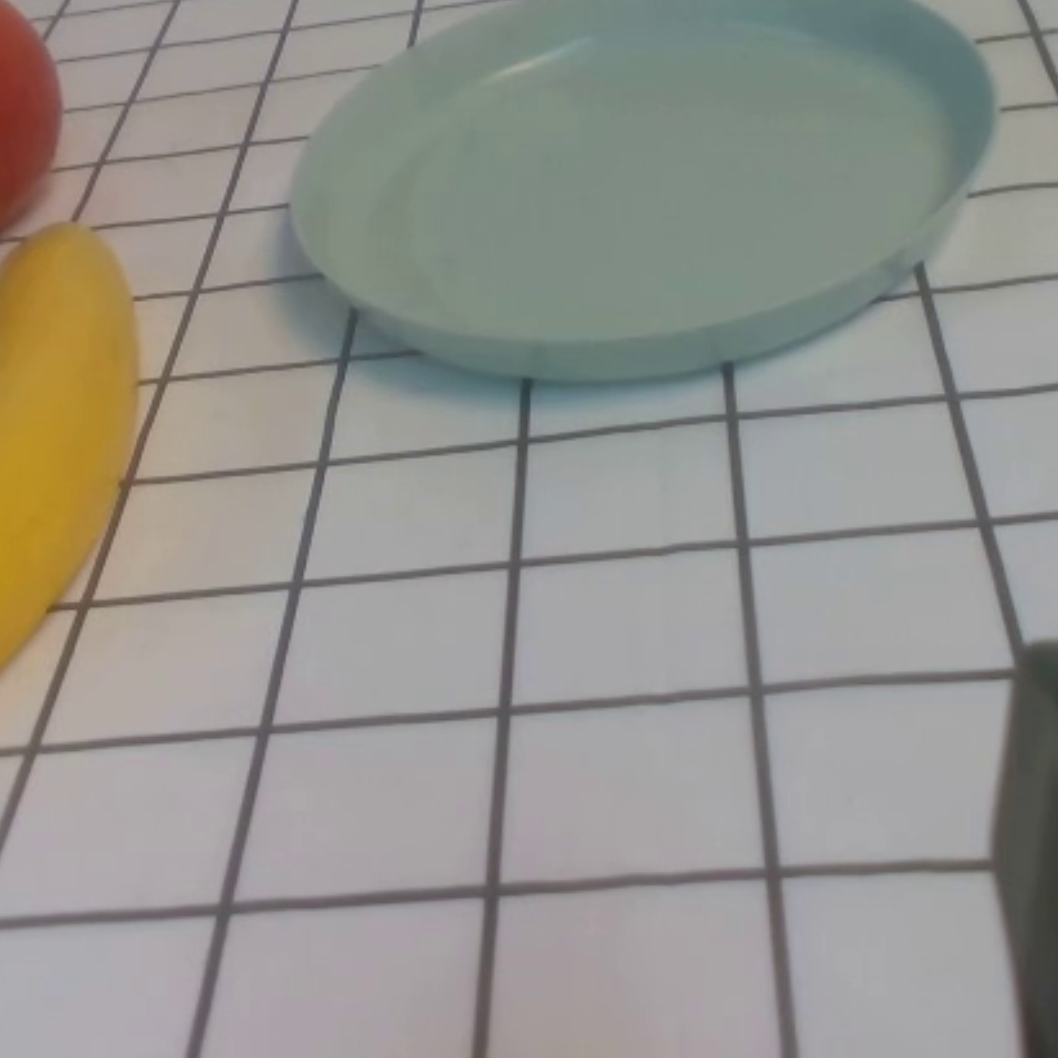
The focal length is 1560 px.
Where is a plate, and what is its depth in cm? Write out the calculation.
Location: (660, 171)
Endpoints: (302, 244), (994, 106)
Span in pixels = sqrt((994 - 302)^2 + (244 - 106)^2) = 706 px
Real span: about 20.6 cm
Depth = focal length * real span / span in pixels = 1560 * 20.6 / 706 = 45.5 cm
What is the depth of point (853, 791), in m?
0.299
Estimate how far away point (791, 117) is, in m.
0.499
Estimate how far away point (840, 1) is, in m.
0.527
